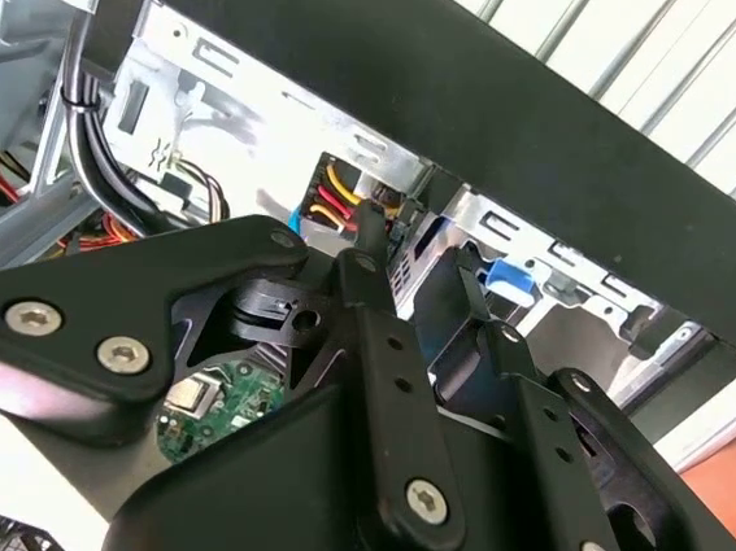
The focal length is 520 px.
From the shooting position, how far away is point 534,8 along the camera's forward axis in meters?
0.276

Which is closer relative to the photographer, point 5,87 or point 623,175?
point 623,175

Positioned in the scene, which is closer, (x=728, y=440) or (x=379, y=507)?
(x=379, y=507)

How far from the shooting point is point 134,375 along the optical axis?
6.8cm

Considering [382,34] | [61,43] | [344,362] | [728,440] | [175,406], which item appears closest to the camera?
[344,362]

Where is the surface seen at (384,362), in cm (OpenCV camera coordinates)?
(0.3, 1.5, 8.6)

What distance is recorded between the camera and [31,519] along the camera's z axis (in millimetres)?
69

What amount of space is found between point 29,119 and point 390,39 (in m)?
0.244

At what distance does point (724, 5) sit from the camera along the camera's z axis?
27.6 centimetres

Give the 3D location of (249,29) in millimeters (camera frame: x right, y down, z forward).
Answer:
(-29, -60, 125)

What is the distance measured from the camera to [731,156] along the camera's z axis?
31.6cm

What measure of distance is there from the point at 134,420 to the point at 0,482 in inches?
0.87

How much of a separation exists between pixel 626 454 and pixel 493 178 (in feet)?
0.250

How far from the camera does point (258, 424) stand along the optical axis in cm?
7.3

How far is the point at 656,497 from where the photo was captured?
0.314 ft

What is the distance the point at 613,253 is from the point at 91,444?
14.1 cm

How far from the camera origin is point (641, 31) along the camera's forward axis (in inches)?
11.14

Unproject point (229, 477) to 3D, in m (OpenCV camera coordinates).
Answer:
(-0.017, 0.025, 0.063)

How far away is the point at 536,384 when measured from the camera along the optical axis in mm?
104

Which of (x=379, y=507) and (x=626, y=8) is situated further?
(x=626, y=8)

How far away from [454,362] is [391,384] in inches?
2.17

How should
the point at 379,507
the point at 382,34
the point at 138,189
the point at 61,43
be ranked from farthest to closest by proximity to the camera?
the point at 61,43
the point at 138,189
the point at 382,34
the point at 379,507

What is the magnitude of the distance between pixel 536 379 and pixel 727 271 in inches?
3.37
